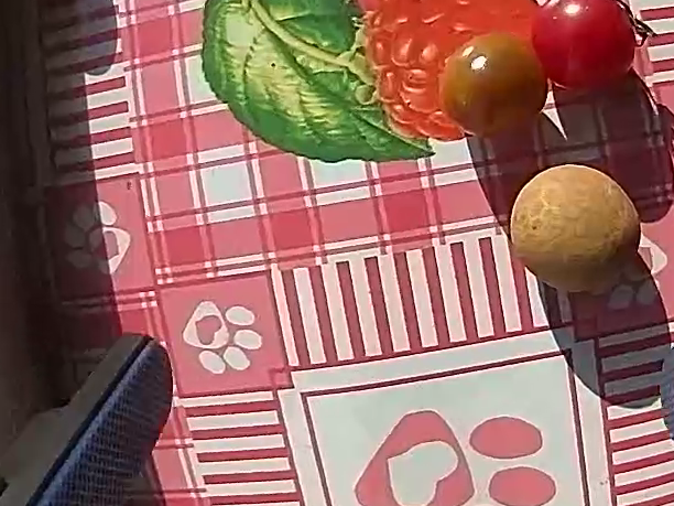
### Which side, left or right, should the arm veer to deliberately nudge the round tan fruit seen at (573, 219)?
right

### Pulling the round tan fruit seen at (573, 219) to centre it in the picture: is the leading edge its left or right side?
left

